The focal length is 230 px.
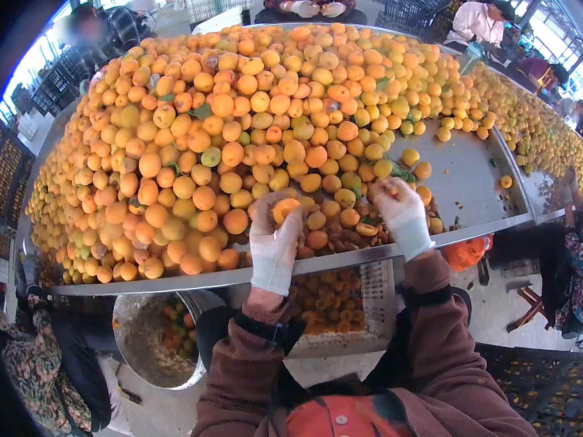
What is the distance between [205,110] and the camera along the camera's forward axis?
15.27 inches

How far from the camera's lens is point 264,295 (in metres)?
0.28

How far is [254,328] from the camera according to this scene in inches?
10.86

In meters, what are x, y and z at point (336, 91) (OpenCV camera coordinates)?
(0.090, -0.282, 0.432)

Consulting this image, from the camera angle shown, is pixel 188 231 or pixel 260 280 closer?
pixel 260 280

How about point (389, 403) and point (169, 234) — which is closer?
point (389, 403)

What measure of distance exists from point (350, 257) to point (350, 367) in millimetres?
571

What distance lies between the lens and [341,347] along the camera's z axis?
528 mm

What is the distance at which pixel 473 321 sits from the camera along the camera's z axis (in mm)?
695

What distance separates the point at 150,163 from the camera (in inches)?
14.31

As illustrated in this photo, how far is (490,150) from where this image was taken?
0.54 m

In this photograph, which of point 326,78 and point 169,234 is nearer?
point 169,234

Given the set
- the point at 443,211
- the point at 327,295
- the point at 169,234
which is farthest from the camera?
the point at 327,295

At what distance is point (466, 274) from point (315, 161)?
2.936 ft

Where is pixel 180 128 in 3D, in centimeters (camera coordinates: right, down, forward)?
(-21.5, -17.2, 36.5)

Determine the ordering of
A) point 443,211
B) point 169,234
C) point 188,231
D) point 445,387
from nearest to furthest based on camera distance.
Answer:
point 445,387 → point 169,234 → point 188,231 → point 443,211

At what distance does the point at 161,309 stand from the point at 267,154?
65.8 centimetres

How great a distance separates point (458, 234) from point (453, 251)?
0.43 m

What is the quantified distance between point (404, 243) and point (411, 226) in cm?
2.7

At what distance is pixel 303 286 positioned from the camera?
78.2 centimetres

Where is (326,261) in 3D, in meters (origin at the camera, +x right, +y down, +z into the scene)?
(0.064, 0.080, 0.415)

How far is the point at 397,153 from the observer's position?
0.58m

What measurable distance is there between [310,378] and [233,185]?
72.3 centimetres
